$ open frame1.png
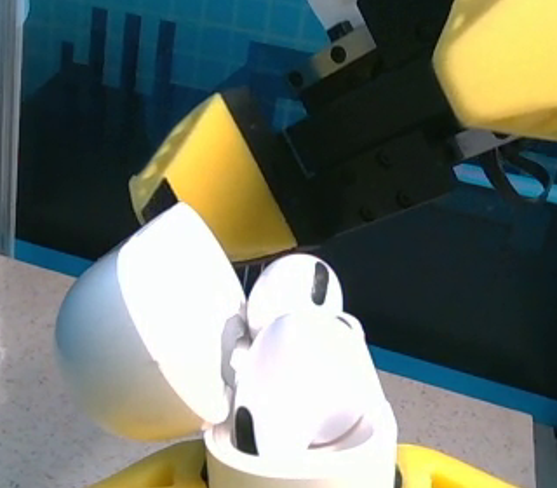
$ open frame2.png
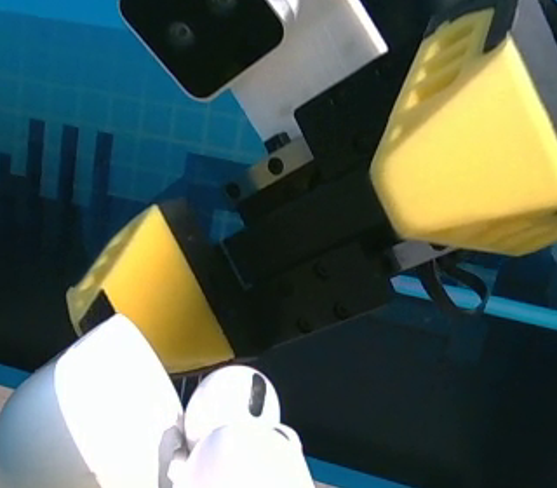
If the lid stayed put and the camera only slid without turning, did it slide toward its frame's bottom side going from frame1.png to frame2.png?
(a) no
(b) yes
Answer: (a)
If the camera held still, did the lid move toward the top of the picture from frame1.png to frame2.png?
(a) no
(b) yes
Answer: (a)
